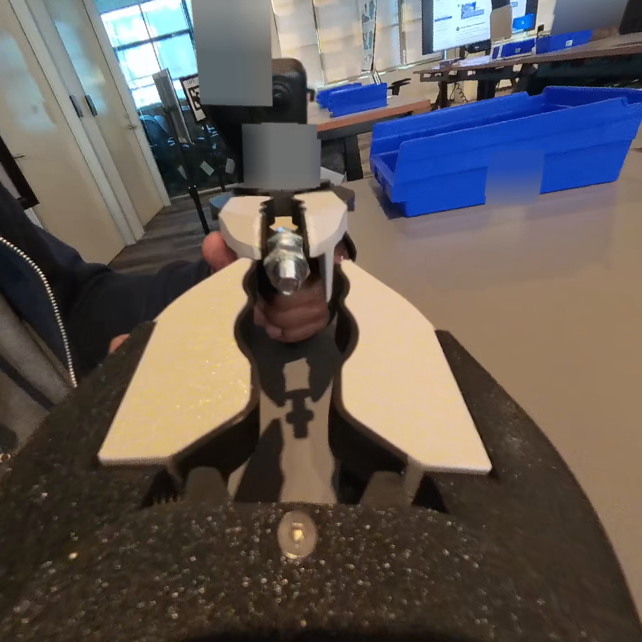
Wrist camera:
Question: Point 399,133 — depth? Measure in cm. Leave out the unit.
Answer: 59.2

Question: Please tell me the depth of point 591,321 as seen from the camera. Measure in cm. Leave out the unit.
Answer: 27.3

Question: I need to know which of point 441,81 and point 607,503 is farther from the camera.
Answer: point 441,81

